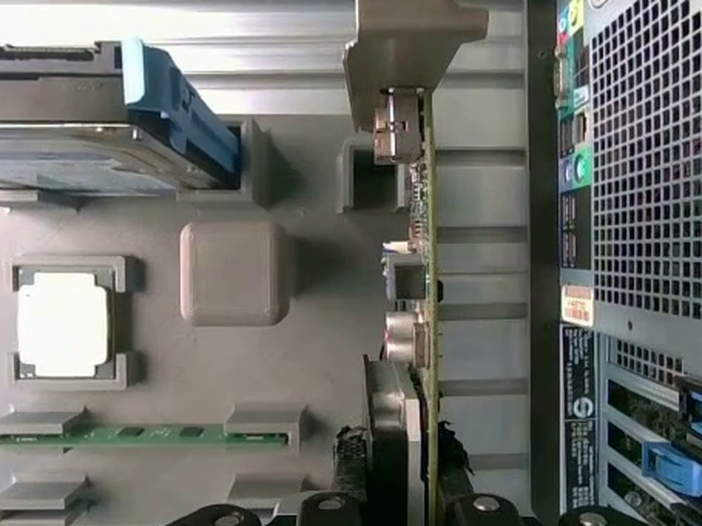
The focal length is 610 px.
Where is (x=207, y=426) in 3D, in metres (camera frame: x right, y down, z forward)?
(-0.072, 0.082, 0.305)

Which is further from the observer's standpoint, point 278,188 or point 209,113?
point 278,188

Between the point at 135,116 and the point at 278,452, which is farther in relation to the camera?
the point at 278,452

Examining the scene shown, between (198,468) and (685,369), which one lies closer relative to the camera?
(685,369)

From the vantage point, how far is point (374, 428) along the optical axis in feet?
0.43

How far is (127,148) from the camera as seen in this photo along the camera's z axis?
0.579 feet

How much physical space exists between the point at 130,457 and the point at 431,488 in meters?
0.23

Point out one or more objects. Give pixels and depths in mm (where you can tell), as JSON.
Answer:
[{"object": "hard drive", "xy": [31, 161], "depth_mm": 201}, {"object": "gpu", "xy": [426, 252]}]

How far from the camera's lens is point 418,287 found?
14.7 cm

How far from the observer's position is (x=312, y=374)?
30.9cm

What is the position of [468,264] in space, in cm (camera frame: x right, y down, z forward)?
(6.1, 0.1, 31.3)

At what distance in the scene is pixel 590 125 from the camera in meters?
0.26

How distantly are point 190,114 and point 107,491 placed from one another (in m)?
0.21

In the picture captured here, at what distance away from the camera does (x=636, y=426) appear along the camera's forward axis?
0.25 metres

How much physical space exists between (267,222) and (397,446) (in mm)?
73

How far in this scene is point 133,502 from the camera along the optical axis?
0.31m

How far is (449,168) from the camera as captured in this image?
0.31 metres

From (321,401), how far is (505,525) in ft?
0.71
